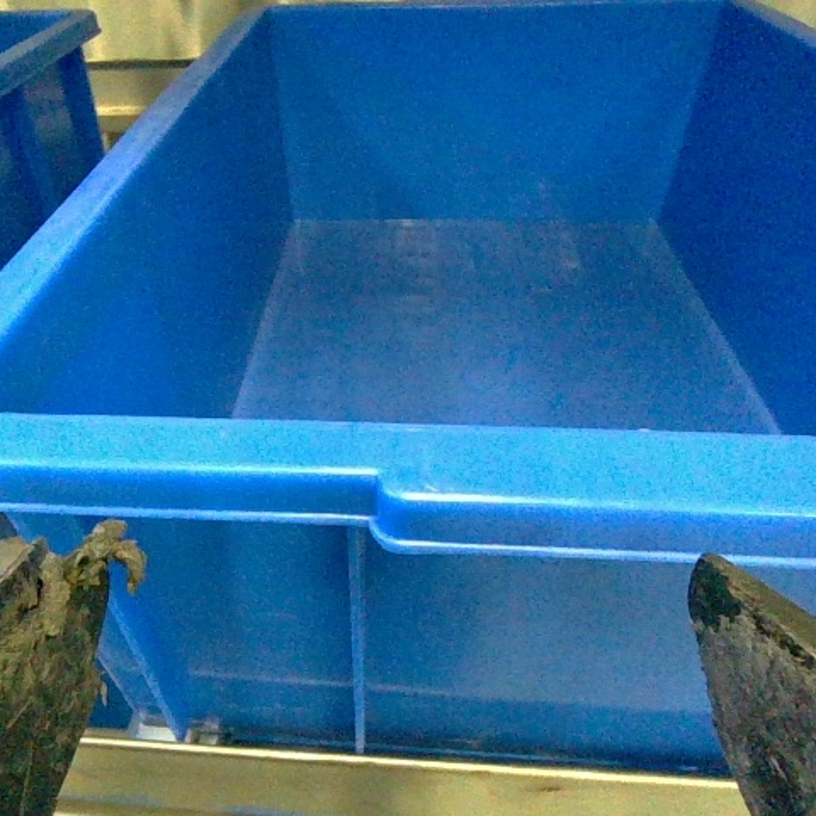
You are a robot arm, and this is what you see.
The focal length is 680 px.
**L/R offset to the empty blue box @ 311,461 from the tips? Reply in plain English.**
Approximately 1.4 centimetres left.

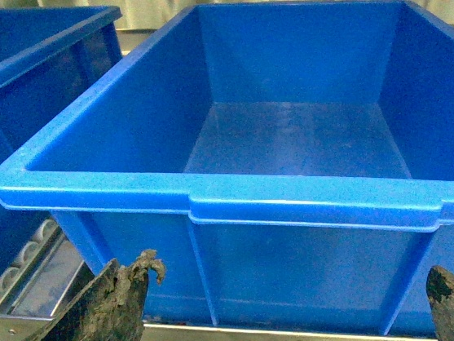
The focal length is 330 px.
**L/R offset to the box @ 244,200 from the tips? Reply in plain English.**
Approximately 1.5 centimetres left.

